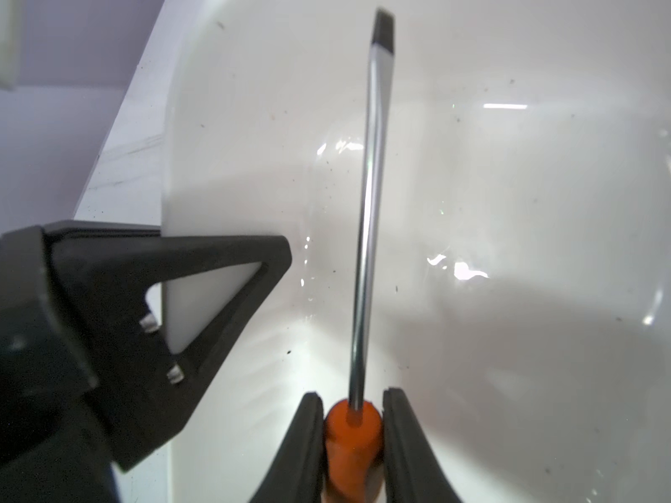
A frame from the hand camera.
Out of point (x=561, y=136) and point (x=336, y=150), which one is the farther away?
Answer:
point (x=336, y=150)
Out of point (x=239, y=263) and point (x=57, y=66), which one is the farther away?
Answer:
point (x=57, y=66)
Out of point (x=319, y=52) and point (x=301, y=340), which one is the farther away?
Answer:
point (x=301, y=340)
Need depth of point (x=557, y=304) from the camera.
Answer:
9.0 cm
